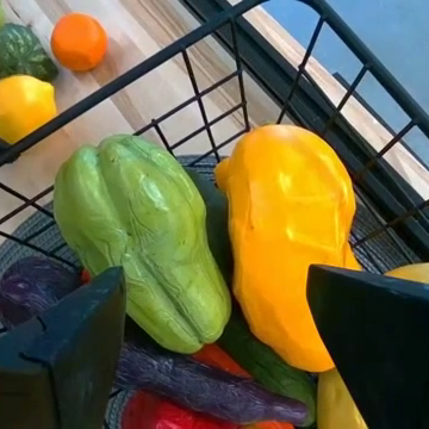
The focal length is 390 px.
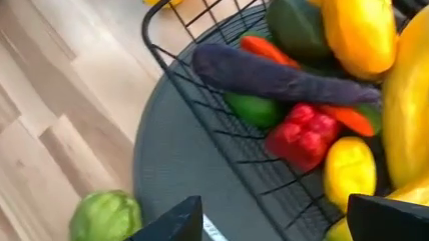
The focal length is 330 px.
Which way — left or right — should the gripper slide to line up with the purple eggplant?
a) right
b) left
a)
